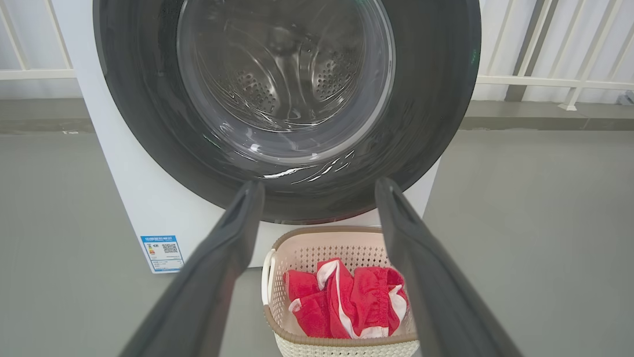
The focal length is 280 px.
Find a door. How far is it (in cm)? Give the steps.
Position in the image: (428, 85)
Endpoints: (105, 81), (475, 81)
Size in pixels = 475 - 105 = 370 px
Actual size ≈ 52.6 cm
Distance from the camera = focal length * actual size / size in pixels = 280 * 52.6 / 370 = 39.8 cm
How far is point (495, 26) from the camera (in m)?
1.48
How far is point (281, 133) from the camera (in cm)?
53.1
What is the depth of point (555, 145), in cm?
140.4
